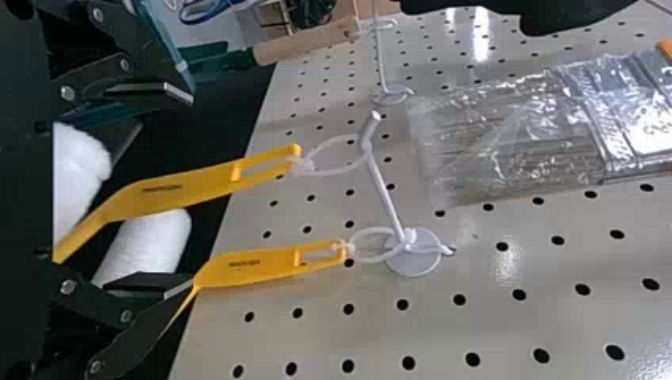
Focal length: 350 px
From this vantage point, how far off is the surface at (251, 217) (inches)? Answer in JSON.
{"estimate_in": 9.9}
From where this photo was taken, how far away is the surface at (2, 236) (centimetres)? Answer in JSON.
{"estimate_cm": 7.1}
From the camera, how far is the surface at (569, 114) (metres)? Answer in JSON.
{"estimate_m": 0.116}
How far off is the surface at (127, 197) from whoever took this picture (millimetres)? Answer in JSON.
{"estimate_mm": 158}
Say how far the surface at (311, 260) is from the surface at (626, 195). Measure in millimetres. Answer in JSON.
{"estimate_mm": 186}
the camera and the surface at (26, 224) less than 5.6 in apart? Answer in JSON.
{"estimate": true}
